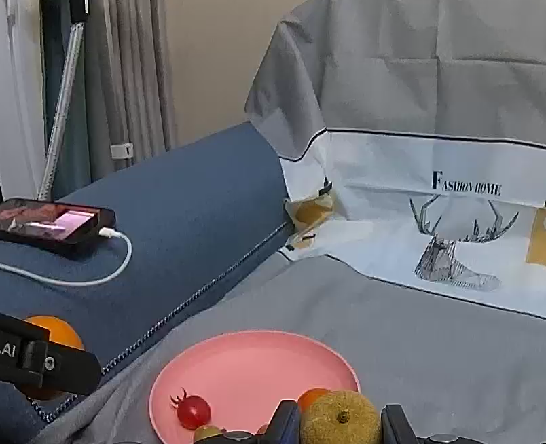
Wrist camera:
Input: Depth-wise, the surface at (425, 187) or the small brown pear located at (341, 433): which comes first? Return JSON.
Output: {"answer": "small brown pear located at (341, 433)"}
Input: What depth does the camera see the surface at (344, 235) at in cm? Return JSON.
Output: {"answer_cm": 79.4}
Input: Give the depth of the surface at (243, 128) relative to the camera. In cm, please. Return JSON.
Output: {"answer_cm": 86.6}
